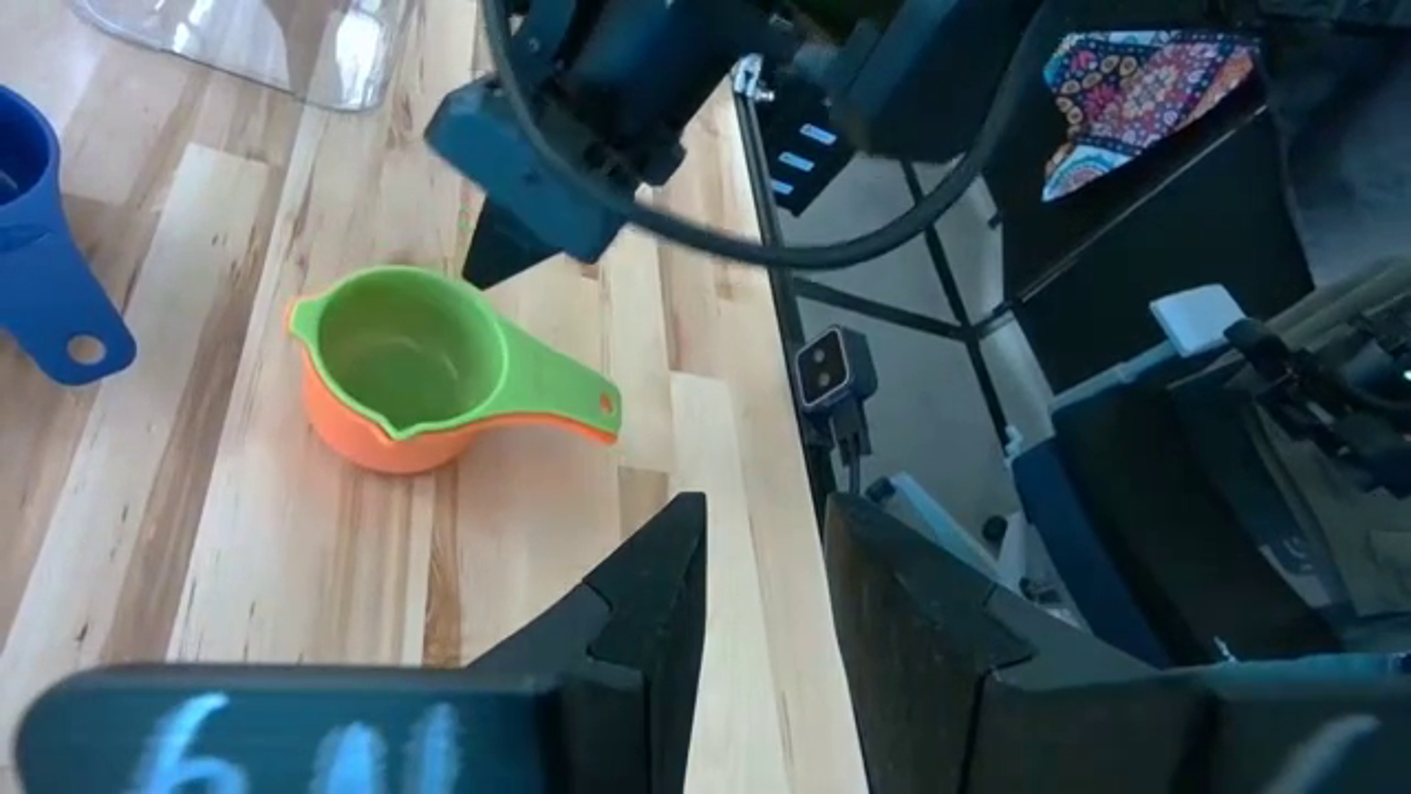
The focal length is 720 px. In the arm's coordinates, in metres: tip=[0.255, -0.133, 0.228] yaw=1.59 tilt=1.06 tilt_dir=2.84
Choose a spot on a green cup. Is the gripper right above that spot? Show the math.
Green cup: at (402, 356)
Where the gripper would land: (436, 767)
Error right in the image ≈ -0.058 m
Error up in the image ≈ 0.174 m
Image right, in the arm's axes = (cos(yaw), sin(yaw)) = (cos(1.59), sin(1.59)) = (-0.019, 1.000)
Image up, in the arm's axes = (-sin(yaw), cos(yaw)) = (-1.000, -0.019)
Move = error right × image right + error up × image up = -0.058 × (-0.019, 1.000) + 0.174 × (-1.000, -0.019) = (-0.173, -0.061) m
Goal = tip + move = (0.255, -0.133) + (-0.173, -0.061) = (0.082, -0.194) m
Length of the move = √((-0.173)² + (-0.061)²) = 0.183 m
Lined up (within 0.02 m)? 0.183 ≥ 0.02, so no
